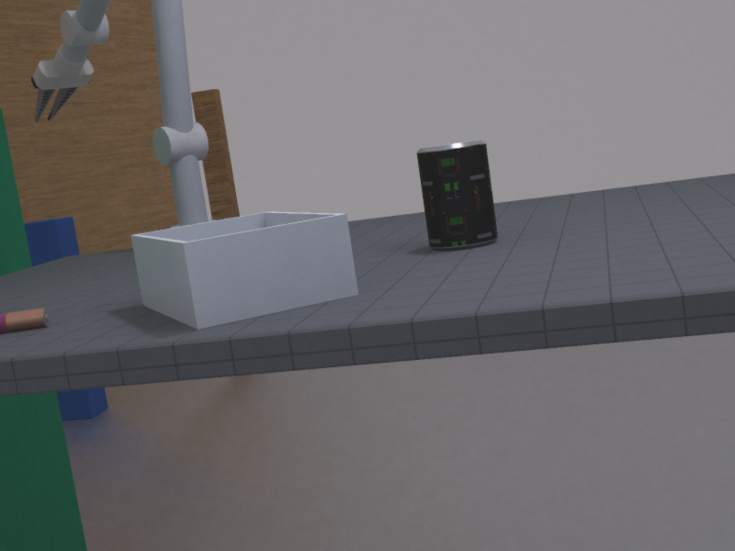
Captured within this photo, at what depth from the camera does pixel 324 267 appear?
82.7cm

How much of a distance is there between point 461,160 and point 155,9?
0.668m

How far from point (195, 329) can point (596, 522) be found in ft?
5.131

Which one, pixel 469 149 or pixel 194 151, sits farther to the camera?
pixel 194 151

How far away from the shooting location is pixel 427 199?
3.428 ft

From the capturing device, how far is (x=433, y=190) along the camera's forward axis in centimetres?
103.4

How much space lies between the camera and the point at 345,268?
0.835 meters

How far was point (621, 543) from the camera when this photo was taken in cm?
201.5

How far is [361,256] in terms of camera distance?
3.623 feet

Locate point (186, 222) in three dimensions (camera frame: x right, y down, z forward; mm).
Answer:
(-280, -82, 1534)

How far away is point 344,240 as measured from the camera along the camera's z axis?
832 mm

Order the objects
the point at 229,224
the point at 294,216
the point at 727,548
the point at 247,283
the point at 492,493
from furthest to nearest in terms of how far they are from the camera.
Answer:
the point at 492,493 → the point at 727,548 → the point at 229,224 → the point at 294,216 → the point at 247,283

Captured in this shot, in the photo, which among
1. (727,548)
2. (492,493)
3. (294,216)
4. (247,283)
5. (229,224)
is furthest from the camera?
(492,493)

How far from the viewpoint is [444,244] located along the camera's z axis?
1.039 meters

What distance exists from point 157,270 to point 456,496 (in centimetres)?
166.0

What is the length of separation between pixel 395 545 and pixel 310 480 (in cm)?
53.9

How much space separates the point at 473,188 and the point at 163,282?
343 millimetres

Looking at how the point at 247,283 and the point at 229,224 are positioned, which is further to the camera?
the point at 229,224

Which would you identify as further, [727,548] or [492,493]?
[492,493]

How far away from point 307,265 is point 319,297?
0.028 meters

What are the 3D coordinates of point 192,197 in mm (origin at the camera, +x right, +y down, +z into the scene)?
(-270, -120, 1529)

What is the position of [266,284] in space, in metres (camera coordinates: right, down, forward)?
(-0.082, 0.007, 0.807)

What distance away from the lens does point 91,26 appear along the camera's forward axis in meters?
1.721
